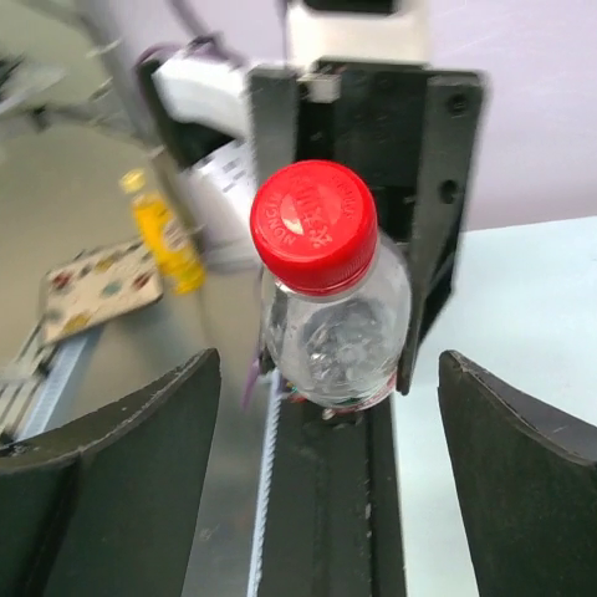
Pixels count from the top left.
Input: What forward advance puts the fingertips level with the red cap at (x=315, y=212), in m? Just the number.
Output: 0.007
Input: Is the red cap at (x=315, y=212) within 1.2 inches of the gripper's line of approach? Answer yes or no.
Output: no
